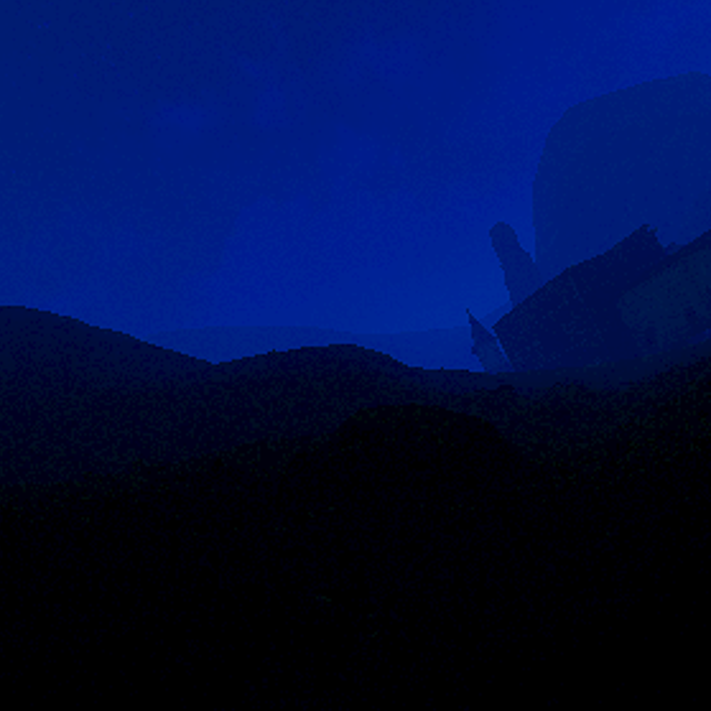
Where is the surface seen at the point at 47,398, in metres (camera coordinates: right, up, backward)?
(-13.19, -1.85, -39.79)

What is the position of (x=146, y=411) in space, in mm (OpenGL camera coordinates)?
(-8538, -2343, -37523)

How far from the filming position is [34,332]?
1983 inches

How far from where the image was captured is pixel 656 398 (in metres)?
28.2

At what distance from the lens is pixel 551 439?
1019 inches

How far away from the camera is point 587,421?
95.8 feet

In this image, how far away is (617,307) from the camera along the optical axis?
71.0 metres

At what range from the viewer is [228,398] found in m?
38.7

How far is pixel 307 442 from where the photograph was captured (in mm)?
24092

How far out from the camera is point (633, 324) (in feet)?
230

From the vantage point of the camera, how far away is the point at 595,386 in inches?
1861

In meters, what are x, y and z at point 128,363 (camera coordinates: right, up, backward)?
(-12.09, -0.34, -48.88)
